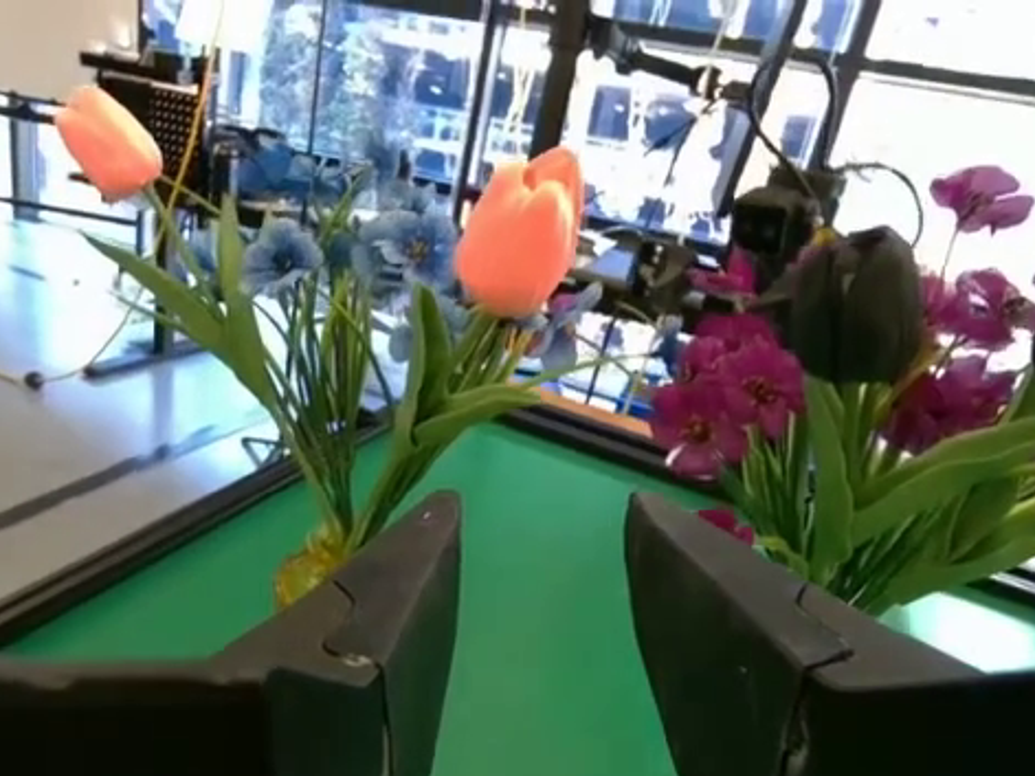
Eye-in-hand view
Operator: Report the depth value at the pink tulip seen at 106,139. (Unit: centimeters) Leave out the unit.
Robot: 30.2
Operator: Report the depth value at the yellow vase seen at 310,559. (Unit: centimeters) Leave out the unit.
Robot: 37.5
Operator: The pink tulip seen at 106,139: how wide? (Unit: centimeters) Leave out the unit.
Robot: 3.1
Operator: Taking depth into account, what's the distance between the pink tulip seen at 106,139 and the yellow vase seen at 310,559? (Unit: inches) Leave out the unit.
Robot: 8.7
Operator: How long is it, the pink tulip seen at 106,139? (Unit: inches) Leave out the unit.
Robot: 1.9
